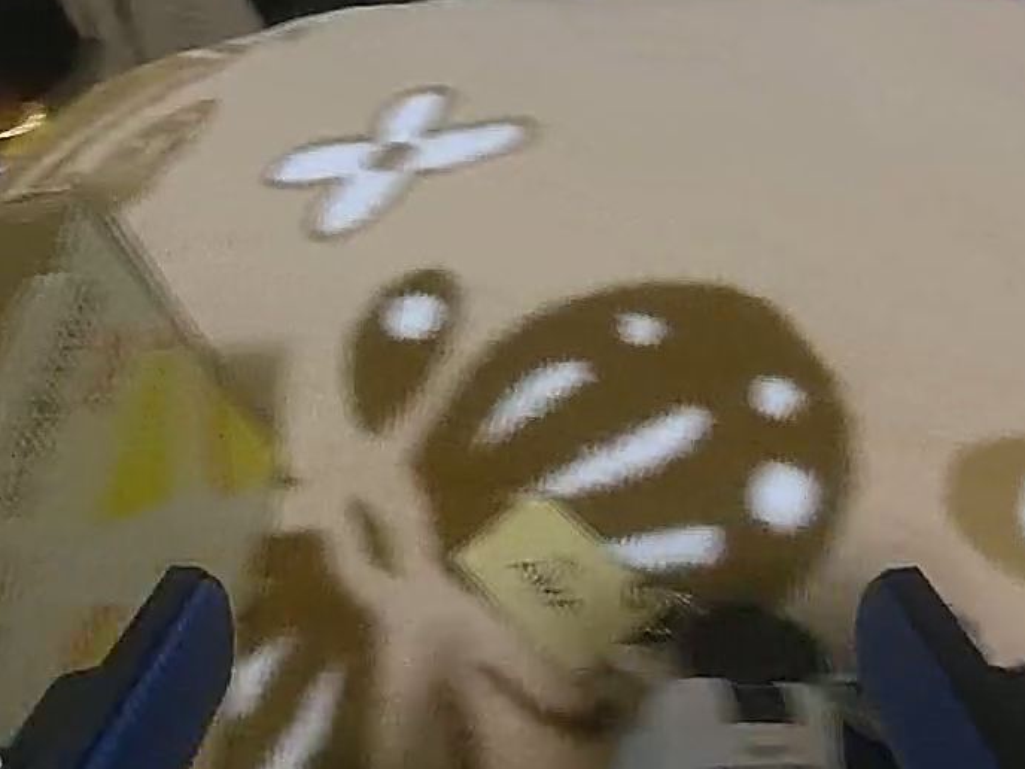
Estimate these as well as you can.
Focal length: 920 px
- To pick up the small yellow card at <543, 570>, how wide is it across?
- 3.0 cm
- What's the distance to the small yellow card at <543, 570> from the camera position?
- 22.5 cm
